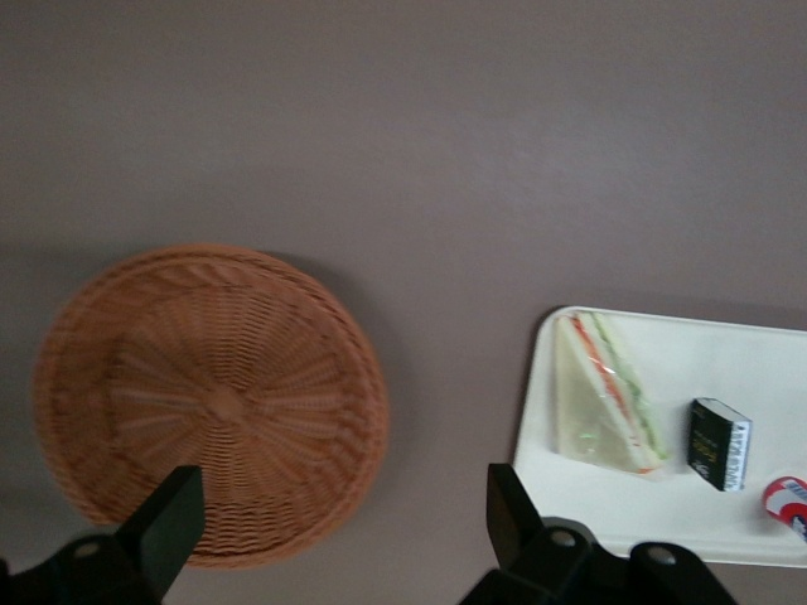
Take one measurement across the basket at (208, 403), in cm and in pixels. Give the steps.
Actual size ≈ 29.2 cm
Opposite edges: (49, 331), (376, 473)
Size in pixels = √((376 - 49)² + (473 - 331)²) = 357 px
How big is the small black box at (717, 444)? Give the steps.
Actual size ≈ 8.1 cm
Opposite edges: (713, 486), (722, 402)
Size in pixels = √((722 - 713)² + (486 - 402)²) = 84 px
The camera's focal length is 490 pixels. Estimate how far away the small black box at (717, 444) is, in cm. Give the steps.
Depth = focal length · actual size / size in pixels = 490 · 8.1 / 84 = 47.2 cm
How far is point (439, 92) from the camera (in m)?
0.42
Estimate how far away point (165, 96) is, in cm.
40.8
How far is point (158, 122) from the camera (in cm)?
41.2
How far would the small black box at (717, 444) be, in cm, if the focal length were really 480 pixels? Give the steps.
Depth = focal length · actual size / size in pixels = 480 · 8.1 / 84 = 46.3 cm
